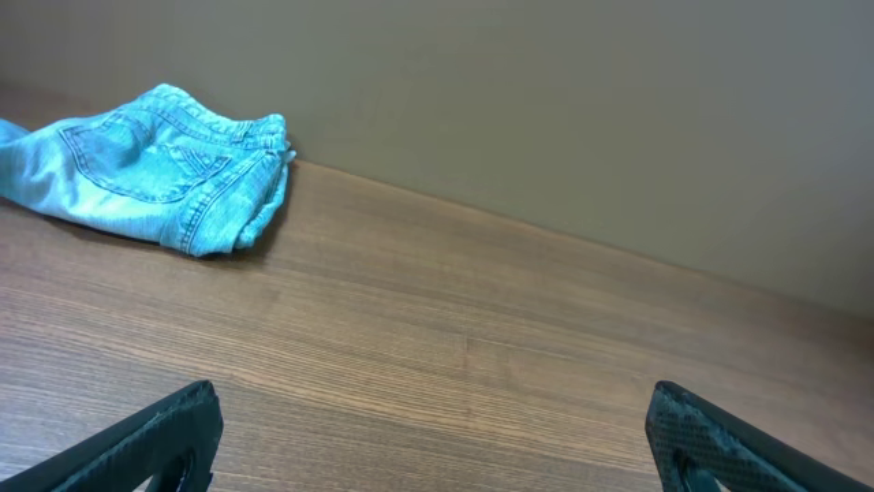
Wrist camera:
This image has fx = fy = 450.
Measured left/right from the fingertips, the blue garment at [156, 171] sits 26.9 centimeters left.
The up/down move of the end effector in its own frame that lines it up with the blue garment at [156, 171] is 4.8 centimeters down.
